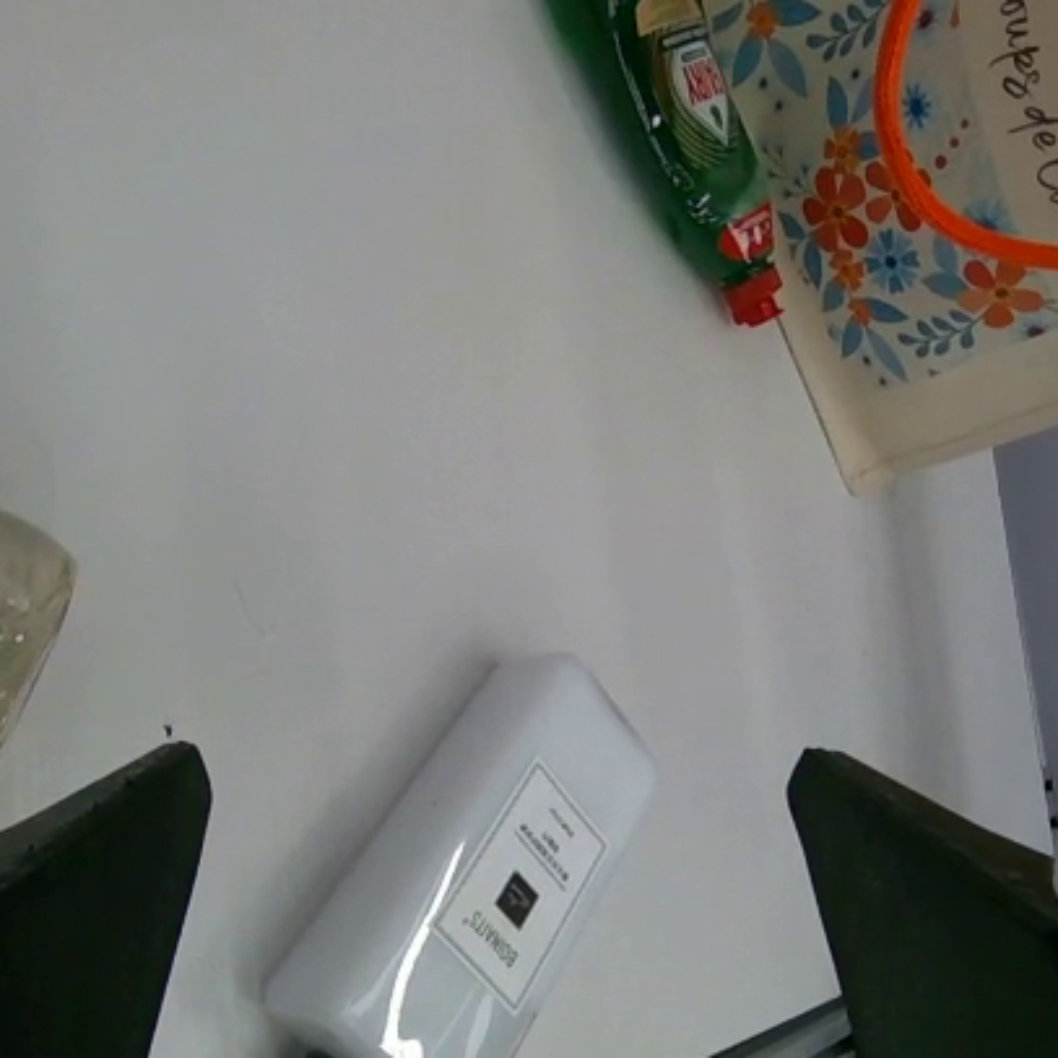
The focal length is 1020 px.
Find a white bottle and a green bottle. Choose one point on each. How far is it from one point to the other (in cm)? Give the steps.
White bottle: pixel (414, 989), depth: about 31.6 cm
Green bottle: pixel (645, 50), depth: about 47.9 cm
Offset across the image: about 40.0 cm
Depth offset = 47.9 - 31.6 = 16.3 cm
Straight-line distance = sqrt(offset across the image^2 + depth offset^2) = sqrt(40.0^2 + 16.3^2) = 43.2 cm
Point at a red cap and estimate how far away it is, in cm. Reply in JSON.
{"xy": [755, 305], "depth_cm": 54.0}
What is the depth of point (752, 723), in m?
0.530
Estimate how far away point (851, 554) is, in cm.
62.3
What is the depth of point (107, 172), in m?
0.333
